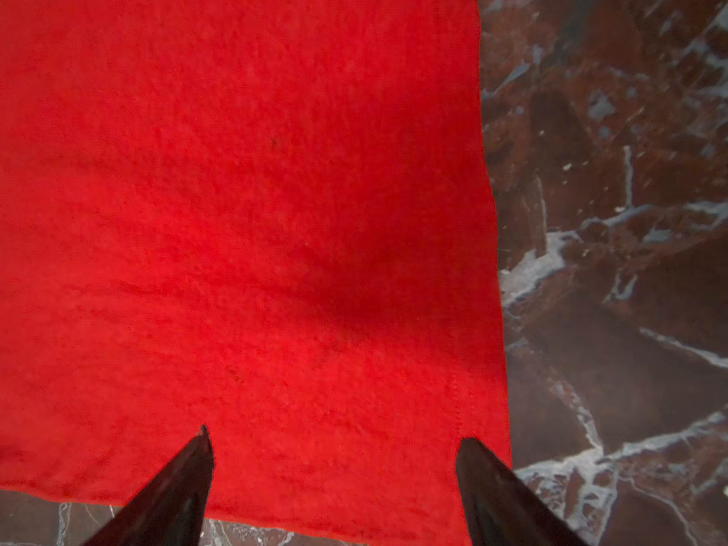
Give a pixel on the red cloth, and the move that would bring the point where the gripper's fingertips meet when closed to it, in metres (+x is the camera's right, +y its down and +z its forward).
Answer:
(188, 189), offset (-0.069, -0.086, 0.039)

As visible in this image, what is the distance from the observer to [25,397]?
16.1 centimetres

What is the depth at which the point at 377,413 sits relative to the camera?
0.468 feet

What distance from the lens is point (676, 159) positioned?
118 mm

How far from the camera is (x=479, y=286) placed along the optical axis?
0.130 metres

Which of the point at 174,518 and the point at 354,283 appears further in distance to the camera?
the point at 354,283

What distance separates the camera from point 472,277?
0.130 metres

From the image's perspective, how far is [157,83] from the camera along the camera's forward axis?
12.5 centimetres

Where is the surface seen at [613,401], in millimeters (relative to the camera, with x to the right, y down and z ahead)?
(98, 48, 134)

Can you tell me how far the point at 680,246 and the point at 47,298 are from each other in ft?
0.932

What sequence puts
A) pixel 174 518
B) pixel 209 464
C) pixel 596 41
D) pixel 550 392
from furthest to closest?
pixel 550 392
pixel 596 41
pixel 209 464
pixel 174 518

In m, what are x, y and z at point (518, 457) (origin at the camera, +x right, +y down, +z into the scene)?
(0.066, 0.075, 0.141)

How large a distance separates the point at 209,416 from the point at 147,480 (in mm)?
59

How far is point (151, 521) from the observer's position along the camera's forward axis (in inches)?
2.33

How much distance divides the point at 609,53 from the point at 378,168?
0.083m

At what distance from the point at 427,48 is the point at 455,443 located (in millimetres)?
152

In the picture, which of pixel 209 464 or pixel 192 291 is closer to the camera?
pixel 209 464

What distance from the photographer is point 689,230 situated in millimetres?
121
